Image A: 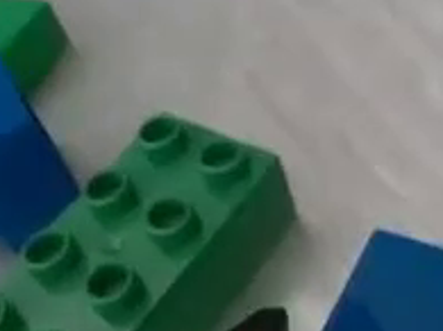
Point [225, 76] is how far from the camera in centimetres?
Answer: 19.9 cm.
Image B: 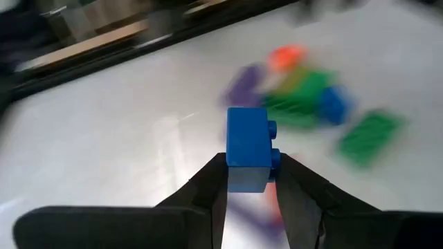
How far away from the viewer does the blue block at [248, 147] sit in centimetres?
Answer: 9.5 cm.
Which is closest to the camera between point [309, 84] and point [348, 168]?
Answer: Point [348, 168].
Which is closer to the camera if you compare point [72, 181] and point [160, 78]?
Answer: Point [72, 181].
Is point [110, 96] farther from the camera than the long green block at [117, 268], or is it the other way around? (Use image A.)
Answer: Point [110, 96].
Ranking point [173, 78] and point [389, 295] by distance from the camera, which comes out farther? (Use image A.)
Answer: Point [173, 78].
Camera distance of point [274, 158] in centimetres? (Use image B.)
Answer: 9.5 cm.
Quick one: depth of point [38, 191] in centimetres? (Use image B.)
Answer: 28.5 cm.
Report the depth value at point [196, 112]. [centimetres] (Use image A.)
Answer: 19.2 cm.
